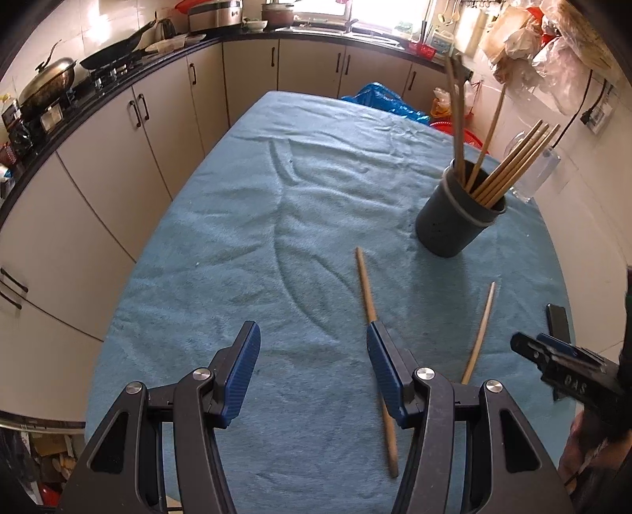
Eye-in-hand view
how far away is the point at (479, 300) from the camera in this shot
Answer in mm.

Estimated at 249mm.

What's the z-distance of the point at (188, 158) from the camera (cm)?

111.1cm.

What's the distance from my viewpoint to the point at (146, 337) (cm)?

Its depth is about 18.4cm.

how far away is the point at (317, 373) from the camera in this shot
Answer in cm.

About 19.5cm.

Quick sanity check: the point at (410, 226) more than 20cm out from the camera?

yes

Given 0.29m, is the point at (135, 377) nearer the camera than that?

yes

